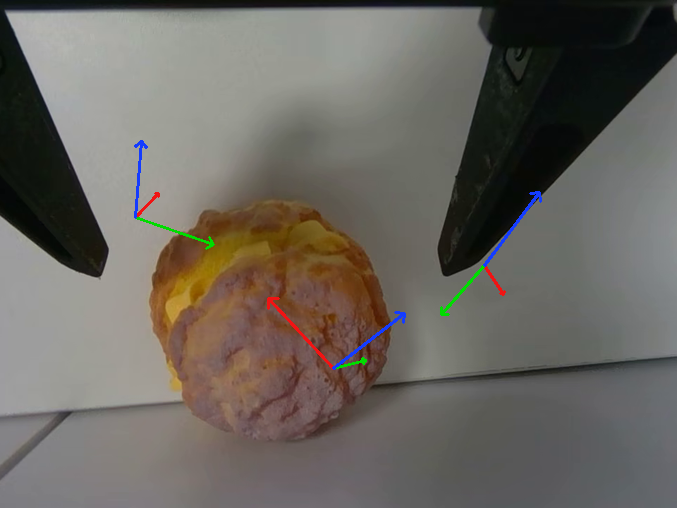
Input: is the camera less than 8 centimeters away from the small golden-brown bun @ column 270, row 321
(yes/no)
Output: no
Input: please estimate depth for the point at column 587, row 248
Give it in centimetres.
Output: Roughly 19.5 centimeters from the viewpoint.
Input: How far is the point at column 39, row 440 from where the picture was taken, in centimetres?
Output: It's 15.5 centimeters away.
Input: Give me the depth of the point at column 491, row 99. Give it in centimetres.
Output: Close to 8.8 centimeters.
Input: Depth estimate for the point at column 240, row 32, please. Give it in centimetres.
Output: Roughly 16.9 centimeters from the viewpoint.
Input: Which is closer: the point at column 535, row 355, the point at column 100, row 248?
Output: The nearer one is the point at column 100, row 248.
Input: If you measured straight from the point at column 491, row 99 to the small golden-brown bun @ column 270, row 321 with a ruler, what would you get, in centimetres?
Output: Somewhere around 7.6 centimeters.
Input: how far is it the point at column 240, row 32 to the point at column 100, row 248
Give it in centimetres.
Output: Straight line: 10.1 centimeters.
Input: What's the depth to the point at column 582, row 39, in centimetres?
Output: Its depth is about 6.1 centimeters.
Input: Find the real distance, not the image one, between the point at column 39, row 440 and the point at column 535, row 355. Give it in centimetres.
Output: I get 19.5 centimeters.
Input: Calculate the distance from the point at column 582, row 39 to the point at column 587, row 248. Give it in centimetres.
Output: I get 15.4 centimeters.
